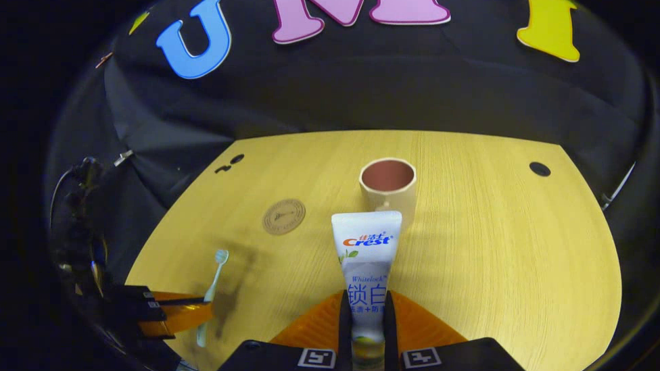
[INFO] true distance the spot at pixel (377, 336) to the spot at pixel (431, 124) (centimetres): 53
[INFO] the spot at pixel (451, 193) camera range (centimetres): 34
[INFO] the spot at pixel (468, 278) z distance from camera (centimetres): 22
[INFO] the spot at pixel (215, 67) distance from lens (centimetres): 46
[INFO] camera depth of the spot at pixel (230, 211) (centimetres): 48
